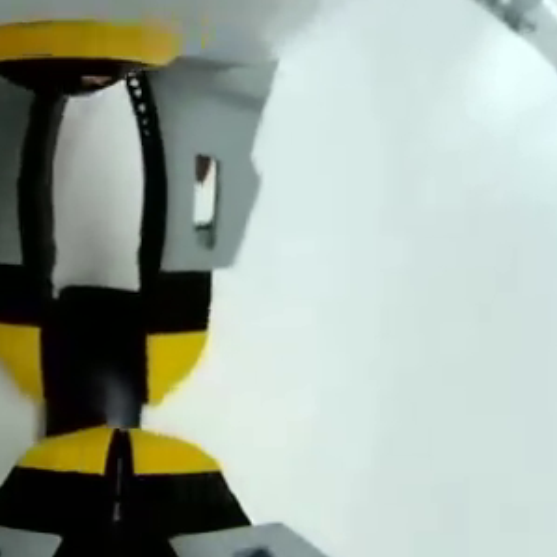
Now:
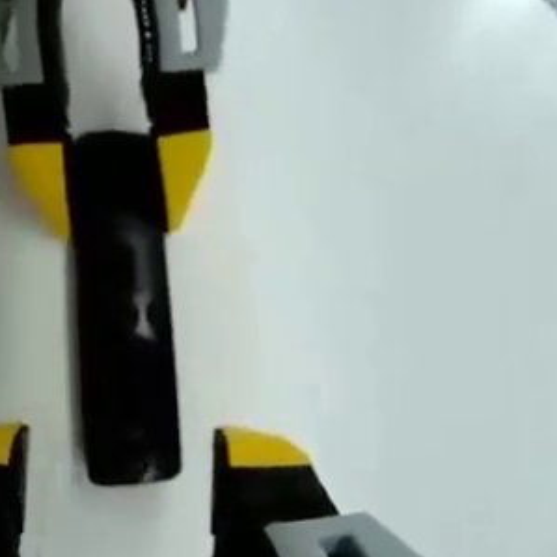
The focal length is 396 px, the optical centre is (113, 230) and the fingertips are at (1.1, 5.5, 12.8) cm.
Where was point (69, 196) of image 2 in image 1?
[44, 364]
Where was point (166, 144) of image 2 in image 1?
[156, 342]
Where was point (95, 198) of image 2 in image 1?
[74, 352]
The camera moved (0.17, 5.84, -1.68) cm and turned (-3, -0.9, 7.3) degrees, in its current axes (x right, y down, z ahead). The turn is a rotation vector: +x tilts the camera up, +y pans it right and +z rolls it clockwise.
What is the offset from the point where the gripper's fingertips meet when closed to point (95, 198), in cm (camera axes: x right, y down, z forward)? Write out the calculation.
Match in image 1: (74, 352)
Lens distortion: small
Without the rotation = (74, 352) rotated by (3, 0.9, -7.3) degrees = (95, 333)
Parallax in y = 333 - 198 = 135 px
Pixels from centre = 333 - 230 = 103 px
Depth = (focal length * move down - pixels from centre * move ahead) / parallax = (396 * 5.84 - 103 * (-1.68)) / 135 = (2312.64 - (-173.04)) / 135 = 2485.68 / 135 = 18.4 cm
Right of the camera = (x - centre x) * depth / focal length = (95 - 113) * 18.4 / 396 = -0.8 cm
Down from the camera = (y - centre y) * depth / focal length = (198 - 230) * 18.4 / 396 = -1.5 cm
Offset = (right, down, depth) - fingertips = (-0.8, -1.5, 18.4) - (1.1, 5.5, 12.8) = (-1.9, -7.0, 5.6) cm
Would the fingertips close on that exact spot? no
